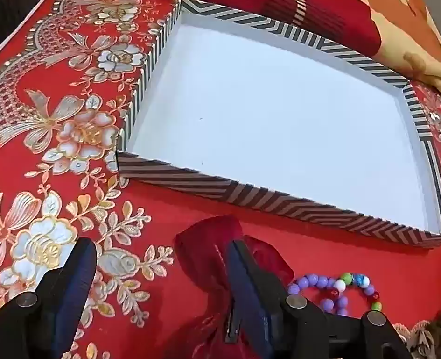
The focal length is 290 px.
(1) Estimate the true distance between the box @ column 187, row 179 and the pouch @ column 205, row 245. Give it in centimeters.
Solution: 4.5
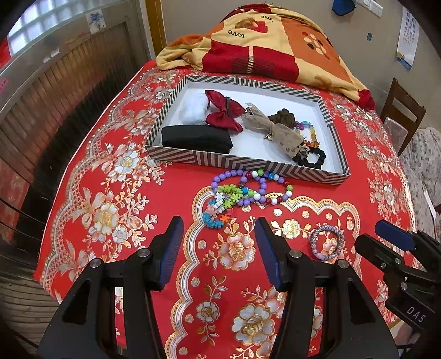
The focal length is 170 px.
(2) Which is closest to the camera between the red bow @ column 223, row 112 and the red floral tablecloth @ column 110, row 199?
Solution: red floral tablecloth
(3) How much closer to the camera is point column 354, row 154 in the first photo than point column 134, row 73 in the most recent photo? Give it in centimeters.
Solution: 28.3
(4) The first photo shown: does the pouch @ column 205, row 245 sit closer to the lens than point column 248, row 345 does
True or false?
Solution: False.
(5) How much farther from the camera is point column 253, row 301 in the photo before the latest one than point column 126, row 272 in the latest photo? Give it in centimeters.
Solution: 2.5
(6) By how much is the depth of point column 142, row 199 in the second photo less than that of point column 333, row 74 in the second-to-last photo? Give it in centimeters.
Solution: 9.5
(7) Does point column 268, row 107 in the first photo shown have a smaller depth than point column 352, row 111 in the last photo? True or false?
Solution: True.
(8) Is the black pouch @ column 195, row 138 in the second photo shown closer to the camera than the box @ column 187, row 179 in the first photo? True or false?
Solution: False.
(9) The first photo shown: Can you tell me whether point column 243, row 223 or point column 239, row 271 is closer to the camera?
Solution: point column 239, row 271
